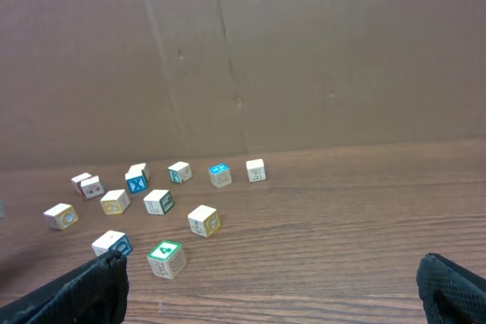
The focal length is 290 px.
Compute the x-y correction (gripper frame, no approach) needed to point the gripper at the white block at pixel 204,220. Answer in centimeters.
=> left by 10.2 centimeters, down by 16.6 centimeters
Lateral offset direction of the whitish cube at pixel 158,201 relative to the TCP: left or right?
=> left
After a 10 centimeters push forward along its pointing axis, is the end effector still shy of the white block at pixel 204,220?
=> yes
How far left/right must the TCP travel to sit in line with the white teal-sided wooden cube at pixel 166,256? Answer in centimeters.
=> left by 13.0 centimeters
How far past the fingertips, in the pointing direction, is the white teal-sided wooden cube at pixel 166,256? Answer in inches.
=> 7.3 inches
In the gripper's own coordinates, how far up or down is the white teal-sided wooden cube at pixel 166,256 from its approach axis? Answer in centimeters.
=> down by 16.8 centimeters
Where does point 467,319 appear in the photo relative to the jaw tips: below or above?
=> below
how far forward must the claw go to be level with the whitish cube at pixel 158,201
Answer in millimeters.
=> 317 millimeters
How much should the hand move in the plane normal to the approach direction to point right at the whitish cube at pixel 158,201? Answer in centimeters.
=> left by 19.1 centimeters, down by 17.6 centimeters
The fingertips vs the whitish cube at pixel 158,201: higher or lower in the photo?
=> lower
